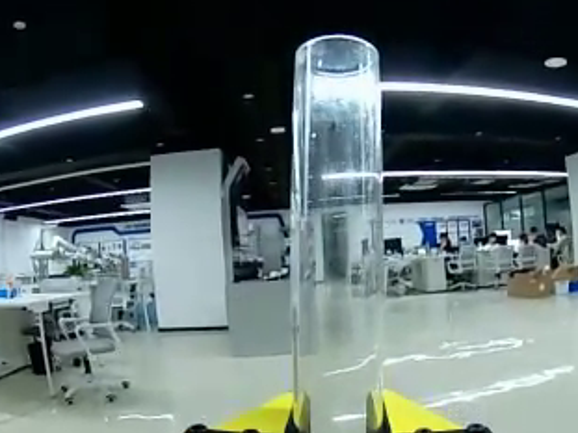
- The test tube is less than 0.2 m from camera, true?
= Yes.
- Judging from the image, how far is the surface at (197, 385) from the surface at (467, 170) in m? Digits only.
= 4.59
